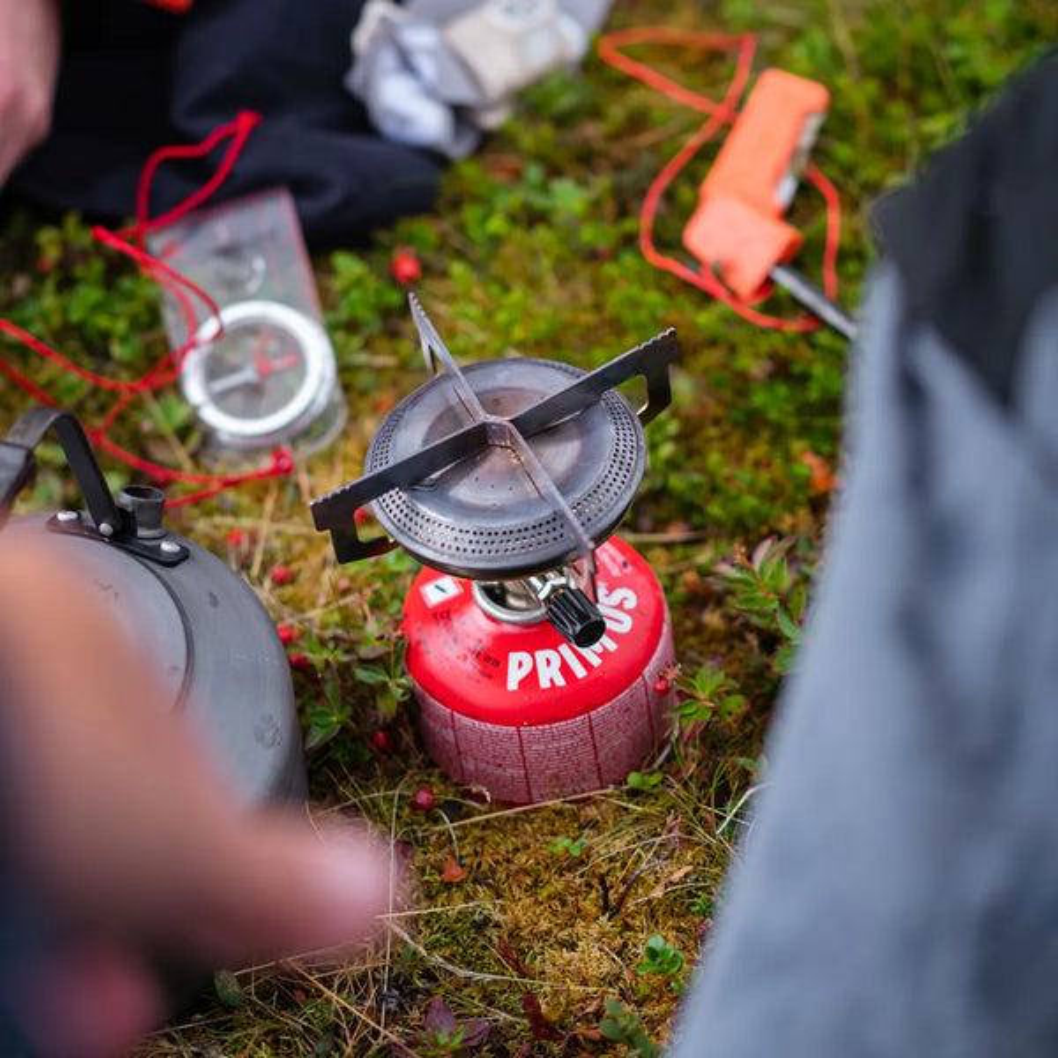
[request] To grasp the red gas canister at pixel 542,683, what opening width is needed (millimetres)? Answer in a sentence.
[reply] Width-wise, the red gas canister at pixel 542,683 comes in at 102 mm.
